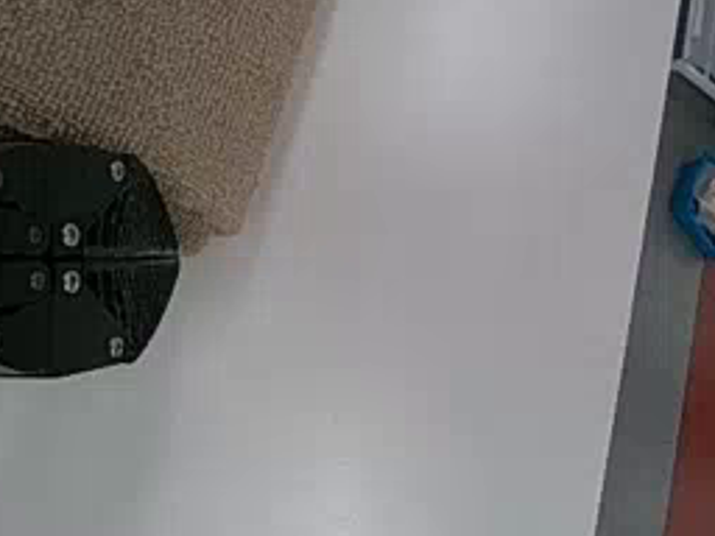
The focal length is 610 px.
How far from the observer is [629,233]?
369 mm

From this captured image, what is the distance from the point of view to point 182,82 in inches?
7.60

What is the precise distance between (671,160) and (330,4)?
1863 mm

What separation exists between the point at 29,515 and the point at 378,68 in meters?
0.218

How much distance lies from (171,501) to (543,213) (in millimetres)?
230

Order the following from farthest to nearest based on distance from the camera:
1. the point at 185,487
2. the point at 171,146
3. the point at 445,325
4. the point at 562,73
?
the point at 562,73, the point at 445,325, the point at 185,487, the point at 171,146

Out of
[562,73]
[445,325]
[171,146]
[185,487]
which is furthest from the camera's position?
[562,73]

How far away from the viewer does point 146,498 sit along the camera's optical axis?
220 millimetres

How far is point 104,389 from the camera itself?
0.213 metres

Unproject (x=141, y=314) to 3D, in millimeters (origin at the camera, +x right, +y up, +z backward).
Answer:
(-63, -13, -181)

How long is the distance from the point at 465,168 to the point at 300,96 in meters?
0.094

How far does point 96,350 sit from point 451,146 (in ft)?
0.628

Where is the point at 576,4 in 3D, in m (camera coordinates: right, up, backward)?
(0.128, 0.154, -0.343)

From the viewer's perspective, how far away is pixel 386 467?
27.5 cm

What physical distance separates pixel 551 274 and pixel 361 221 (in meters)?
0.127

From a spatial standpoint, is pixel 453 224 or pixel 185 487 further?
pixel 453 224

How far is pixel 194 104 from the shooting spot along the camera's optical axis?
19.6 centimetres

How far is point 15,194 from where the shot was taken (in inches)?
5.60

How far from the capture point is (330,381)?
0.260 m

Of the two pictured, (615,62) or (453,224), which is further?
(615,62)

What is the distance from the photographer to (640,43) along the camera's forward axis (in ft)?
1.232

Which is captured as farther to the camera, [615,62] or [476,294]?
[615,62]

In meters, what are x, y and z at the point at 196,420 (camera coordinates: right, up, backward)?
(-0.060, -0.057, -0.230)
